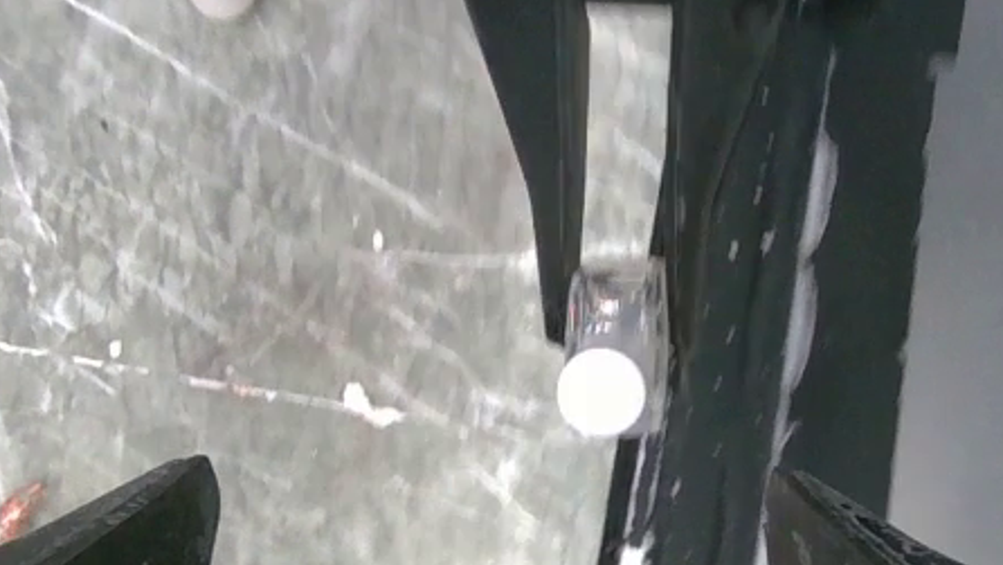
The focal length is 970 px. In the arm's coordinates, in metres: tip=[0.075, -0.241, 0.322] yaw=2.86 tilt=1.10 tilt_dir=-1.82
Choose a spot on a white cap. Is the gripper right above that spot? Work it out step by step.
White cap: at (601, 379)
Where the gripper would land: (557, 549)
Error right in the picture ≈ 0.018 m
Error up in the picture ≈ 0.025 m
Picture right, in the arm's axes = (cos(yaw), sin(yaw)) = (cos(2.86), sin(2.86)) = (-0.961, 0.278)
Picture up, in the arm's axes = (-sin(yaw), cos(yaw)) = (-0.278, -0.961)
Move = error right × picture right + error up × picture up = 0.018 × (-0.961, 0.278) + 0.025 × (-0.278, -0.961) = (-0.024, -0.019) m
Target = tip + move = (0.075, -0.241) + (-0.024, -0.019) = (0.051, -0.260) m
Length of the move = √((-0.024)² + (-0.019)²) = 0.031 m
Lined up (within 0.02 m)? 0.031 ≥ 0.02, so no
